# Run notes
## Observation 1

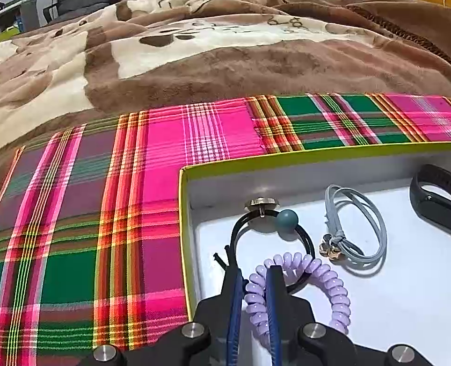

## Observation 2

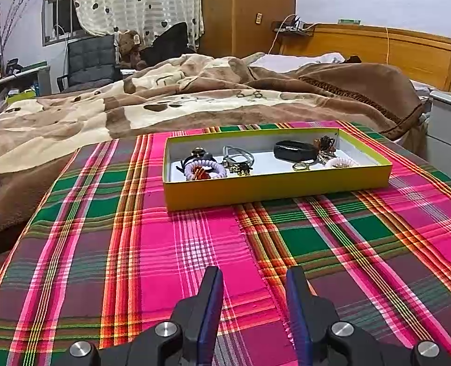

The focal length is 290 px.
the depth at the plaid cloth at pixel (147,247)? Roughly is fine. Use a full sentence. The estimated depth of the plaid cloth at pixel (147,247) from the camera is 25 cm.
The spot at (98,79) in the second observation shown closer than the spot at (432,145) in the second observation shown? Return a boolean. False
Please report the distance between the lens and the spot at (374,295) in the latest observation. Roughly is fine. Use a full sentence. Relative to the camera, the spot at (374,295) in the latest observation sits at a depth of 19 cm.
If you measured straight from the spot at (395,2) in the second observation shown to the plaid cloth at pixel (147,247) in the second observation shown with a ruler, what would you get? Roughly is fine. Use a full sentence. The vector from the spot at (395,2) in the second observation shown to the plaid cloth at pixel (147,247) in the second observation shown has a length of 177 cm.
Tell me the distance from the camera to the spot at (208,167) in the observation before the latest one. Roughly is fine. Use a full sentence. The depth of the spot at (208,167) in the observation before the latest one is 17 cm.
